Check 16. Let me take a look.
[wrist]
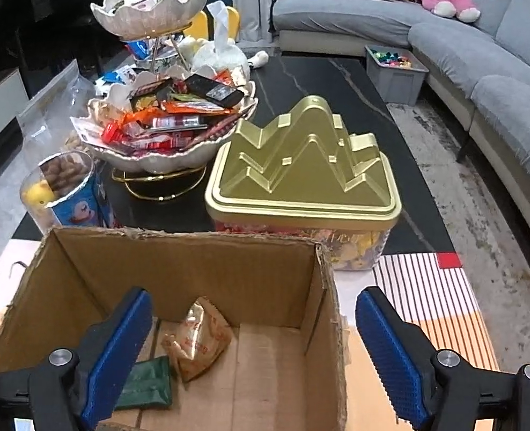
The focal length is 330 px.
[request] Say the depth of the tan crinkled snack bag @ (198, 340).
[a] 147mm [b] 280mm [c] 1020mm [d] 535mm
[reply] [b]
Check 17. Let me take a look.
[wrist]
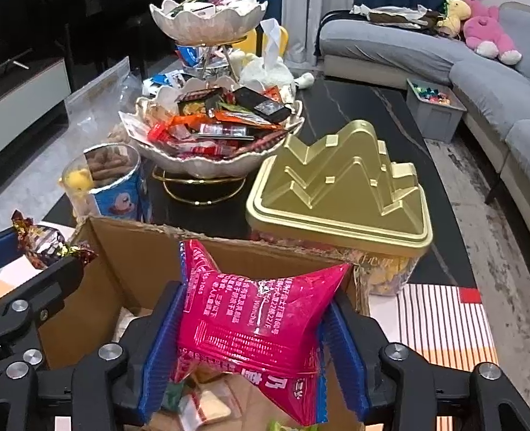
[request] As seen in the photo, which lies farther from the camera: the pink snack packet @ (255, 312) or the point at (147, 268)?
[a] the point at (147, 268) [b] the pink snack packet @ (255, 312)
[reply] [a]
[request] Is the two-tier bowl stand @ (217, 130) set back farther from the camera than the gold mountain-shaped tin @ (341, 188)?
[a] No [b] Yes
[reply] [b]
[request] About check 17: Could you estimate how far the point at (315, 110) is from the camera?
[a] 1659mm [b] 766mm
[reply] [b]
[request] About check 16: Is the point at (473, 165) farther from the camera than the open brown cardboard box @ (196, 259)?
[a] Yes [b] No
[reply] [a]
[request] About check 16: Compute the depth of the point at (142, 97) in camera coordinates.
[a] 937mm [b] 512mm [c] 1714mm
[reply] [b]
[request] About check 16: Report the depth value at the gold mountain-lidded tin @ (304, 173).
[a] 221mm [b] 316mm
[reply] [b]
